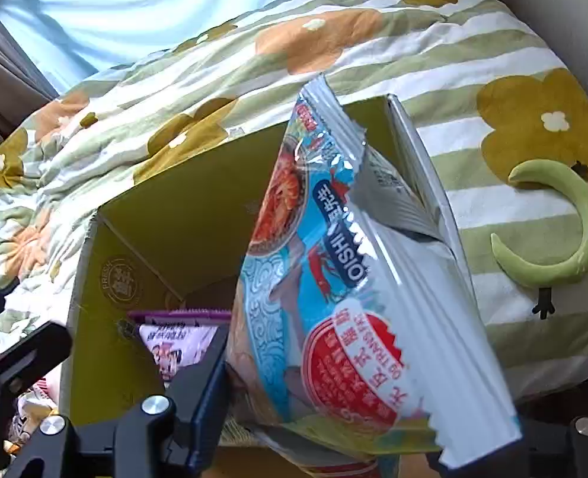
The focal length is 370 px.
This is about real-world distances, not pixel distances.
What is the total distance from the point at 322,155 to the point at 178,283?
27.4 cm

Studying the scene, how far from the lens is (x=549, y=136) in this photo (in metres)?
0.45

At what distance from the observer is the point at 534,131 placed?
0.46 m

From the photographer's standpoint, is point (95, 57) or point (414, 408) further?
point (95, 57)

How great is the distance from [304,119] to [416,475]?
229 millimetres

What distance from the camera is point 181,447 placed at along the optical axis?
0.07m

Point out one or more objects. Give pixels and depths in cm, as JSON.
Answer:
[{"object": "blue-and-red snack bag", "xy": [346, 301], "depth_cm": 7.3}]

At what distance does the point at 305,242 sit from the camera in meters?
0.09

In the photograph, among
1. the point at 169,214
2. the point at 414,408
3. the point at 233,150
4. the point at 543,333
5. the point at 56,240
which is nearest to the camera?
the point at 414,408

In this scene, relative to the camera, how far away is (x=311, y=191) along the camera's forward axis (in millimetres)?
92

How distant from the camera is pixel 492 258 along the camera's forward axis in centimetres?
42.5

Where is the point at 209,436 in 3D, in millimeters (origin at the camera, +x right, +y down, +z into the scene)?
(-21, 47, 77)

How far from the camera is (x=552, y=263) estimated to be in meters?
0.38

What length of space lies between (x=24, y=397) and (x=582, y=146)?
80.2 cm

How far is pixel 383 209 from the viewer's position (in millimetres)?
82

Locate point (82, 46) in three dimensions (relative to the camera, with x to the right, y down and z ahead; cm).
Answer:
(-91.6, -81.4, 119.8)

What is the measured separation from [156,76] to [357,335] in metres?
1.09

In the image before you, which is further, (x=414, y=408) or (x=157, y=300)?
(x=157, y=300)
